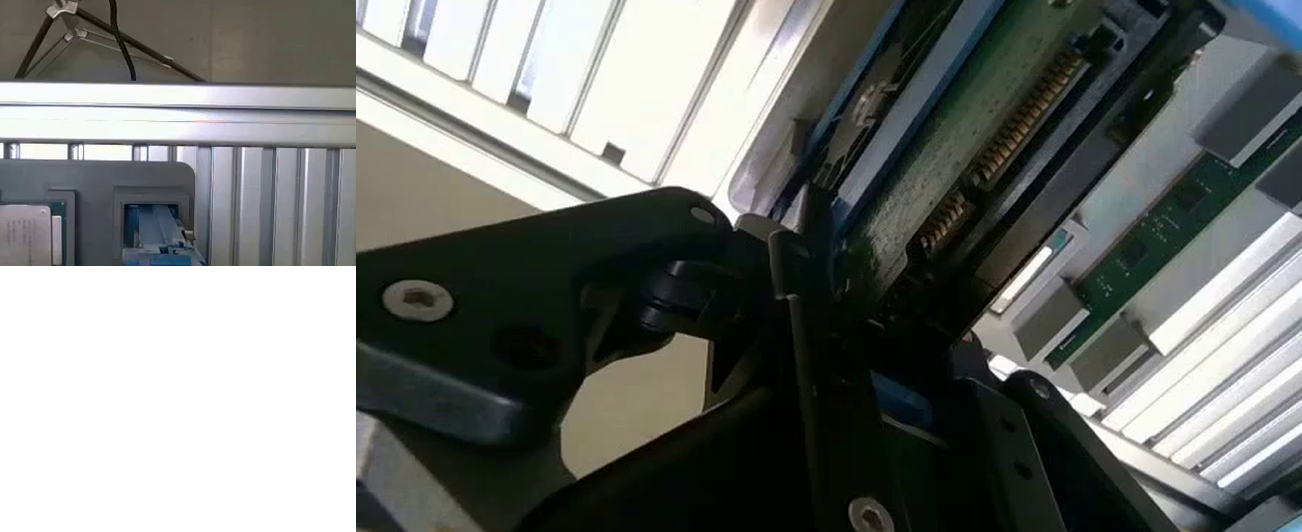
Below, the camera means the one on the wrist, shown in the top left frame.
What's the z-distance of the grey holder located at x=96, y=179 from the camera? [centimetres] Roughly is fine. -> 24 centimetres
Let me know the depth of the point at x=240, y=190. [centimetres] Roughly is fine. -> 26 centimetres
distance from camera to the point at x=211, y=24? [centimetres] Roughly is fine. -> 111 centimetres
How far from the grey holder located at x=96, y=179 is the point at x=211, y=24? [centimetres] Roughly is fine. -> 94 centimetres
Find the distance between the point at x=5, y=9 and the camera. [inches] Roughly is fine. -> 41 inches
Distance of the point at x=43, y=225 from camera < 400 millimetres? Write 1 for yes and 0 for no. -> 1
